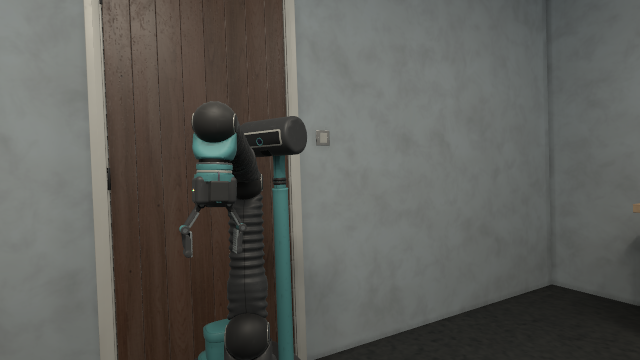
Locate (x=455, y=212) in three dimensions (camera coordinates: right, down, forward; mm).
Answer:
(968, 232, 2502)

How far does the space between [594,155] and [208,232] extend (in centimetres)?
294.1

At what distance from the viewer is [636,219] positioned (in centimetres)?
254.2

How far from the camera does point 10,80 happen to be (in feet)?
4.408

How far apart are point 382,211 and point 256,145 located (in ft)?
4.293

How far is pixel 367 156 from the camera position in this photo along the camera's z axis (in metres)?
2.138

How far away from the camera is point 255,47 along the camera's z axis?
1696mm

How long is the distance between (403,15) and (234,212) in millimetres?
2094

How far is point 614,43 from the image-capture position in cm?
261.6

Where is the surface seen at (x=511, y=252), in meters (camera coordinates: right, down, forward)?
(1.534, 0.581, 2.807)

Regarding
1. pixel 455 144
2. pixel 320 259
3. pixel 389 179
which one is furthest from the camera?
pixel 455 144

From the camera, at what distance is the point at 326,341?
2003 millimetres

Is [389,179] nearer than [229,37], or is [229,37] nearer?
[229,37]

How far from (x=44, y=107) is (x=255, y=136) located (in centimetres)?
97.6

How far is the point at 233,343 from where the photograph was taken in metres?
0.900

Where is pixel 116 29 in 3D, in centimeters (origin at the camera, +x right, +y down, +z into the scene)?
(-82.5, -61.0, 142.0)

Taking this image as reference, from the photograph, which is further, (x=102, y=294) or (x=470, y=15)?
(x=470, y=15)

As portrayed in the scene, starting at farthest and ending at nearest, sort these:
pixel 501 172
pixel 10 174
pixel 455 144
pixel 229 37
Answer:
pixel 501 172
pixel 455 144
pixel 229 37
pixel 10 174

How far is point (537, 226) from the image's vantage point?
297.5 cm

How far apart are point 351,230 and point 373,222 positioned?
16.6cm

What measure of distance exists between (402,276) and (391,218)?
15.40 inches

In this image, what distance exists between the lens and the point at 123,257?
1.432 meters
